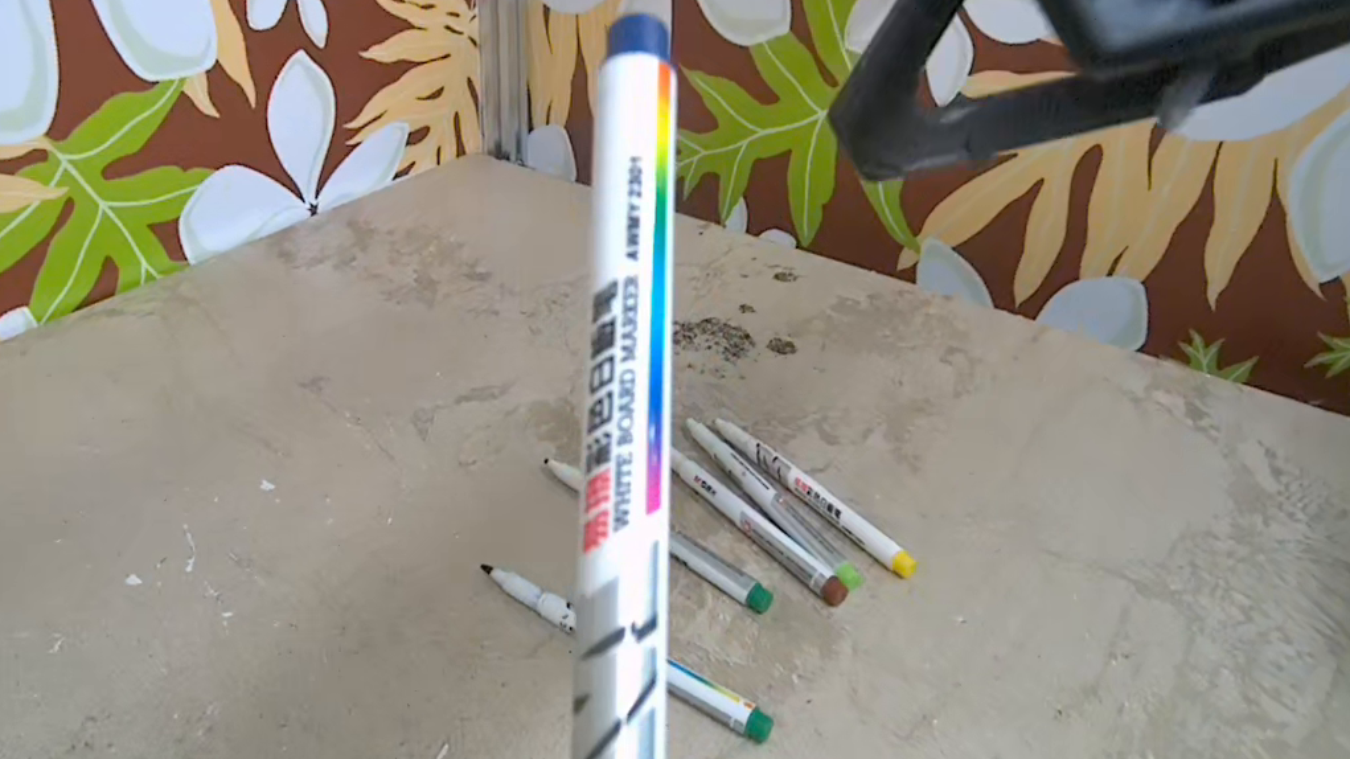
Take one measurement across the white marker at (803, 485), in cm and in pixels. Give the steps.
True span ~ 12.4 cm
Endpoints: (720, 419), (912, 572)
Apparent span = sqrt((912 - 720)**2 + (572 - 419)**2) = 246 px
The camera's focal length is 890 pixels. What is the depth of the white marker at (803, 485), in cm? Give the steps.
Depth = focal length * true span / apparent span = 890 * 12.4 / 246 = 44.9 cm
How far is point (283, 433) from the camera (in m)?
0.459
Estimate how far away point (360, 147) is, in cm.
74.5
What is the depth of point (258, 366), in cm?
50.7
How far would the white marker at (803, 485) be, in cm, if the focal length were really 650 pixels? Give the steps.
Depth = focal length * true span / apparent span = 650 * 12.4 / 246 = 32.8 cm
